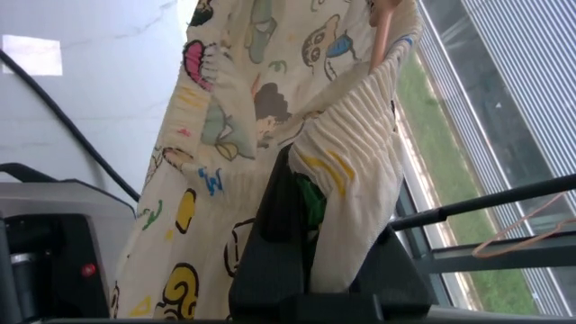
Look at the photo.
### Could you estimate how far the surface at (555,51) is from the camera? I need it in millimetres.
roughly 855mm

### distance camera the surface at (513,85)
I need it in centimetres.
roughly 94.4cm

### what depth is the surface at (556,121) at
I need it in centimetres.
roughly 87.9cm

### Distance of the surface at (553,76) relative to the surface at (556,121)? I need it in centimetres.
roughly 13.7cm

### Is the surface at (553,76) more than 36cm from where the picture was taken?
yep

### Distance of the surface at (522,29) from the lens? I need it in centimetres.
roughly 90.5cm

